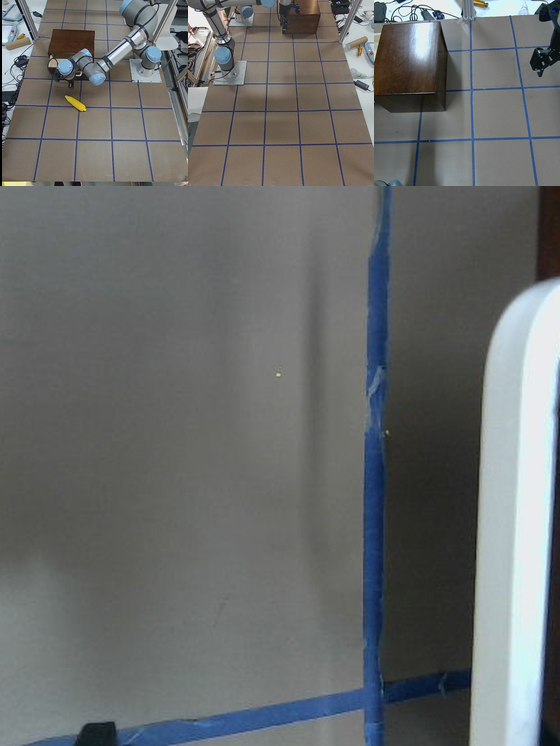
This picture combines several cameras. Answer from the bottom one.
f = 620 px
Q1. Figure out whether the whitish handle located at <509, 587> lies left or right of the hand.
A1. right

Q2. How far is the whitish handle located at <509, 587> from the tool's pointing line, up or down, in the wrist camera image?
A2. up: 0.044 meters

